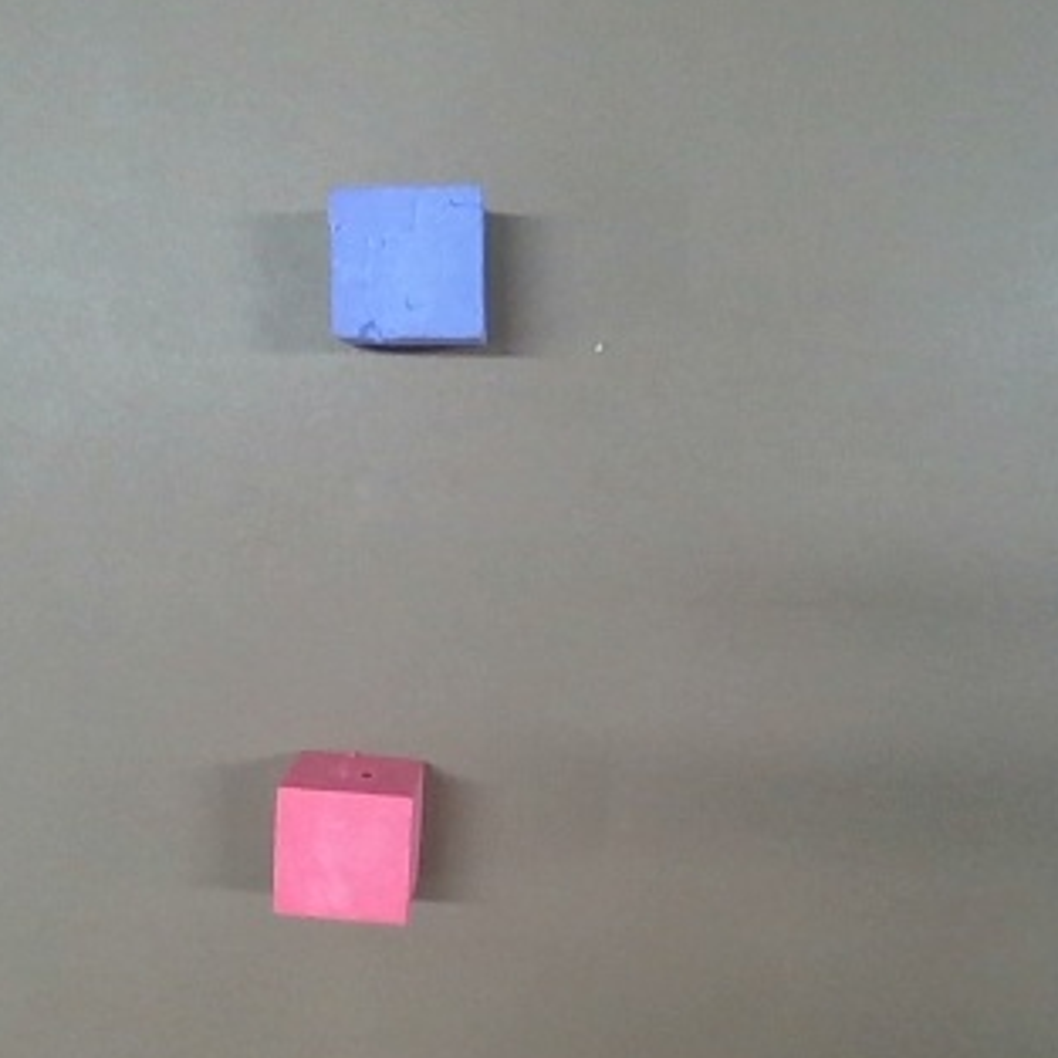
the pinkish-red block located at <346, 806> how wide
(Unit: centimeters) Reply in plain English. The width of the pinkish-red block located at <346, 806> is 6.2 cm.
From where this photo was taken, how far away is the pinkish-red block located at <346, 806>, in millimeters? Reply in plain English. Relative to the camera, the pinkish-red block located at <346, 806> sits at a depth of 569 mm.
